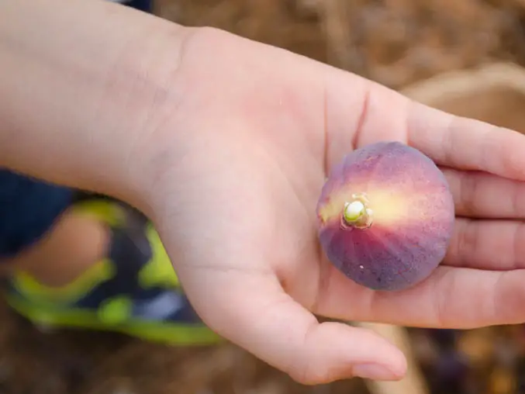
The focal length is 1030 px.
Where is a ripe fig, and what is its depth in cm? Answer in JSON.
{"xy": [386, 216], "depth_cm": 29.0}
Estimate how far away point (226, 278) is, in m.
0.28
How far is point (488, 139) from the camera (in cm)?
31.7
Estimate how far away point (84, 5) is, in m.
0.32
